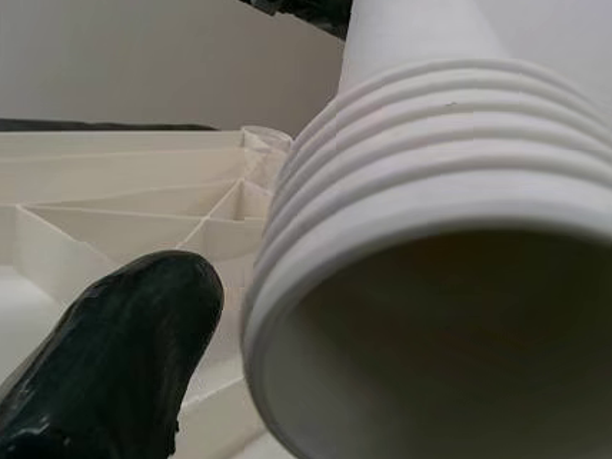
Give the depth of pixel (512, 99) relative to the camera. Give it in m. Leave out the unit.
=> 0.064
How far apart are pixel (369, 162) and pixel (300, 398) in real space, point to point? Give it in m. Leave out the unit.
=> 0.030
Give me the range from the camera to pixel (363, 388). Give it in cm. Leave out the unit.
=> 7.6
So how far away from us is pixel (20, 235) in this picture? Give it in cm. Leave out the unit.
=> 31.6
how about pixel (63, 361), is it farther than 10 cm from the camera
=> No.
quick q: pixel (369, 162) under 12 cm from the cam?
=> Yes.
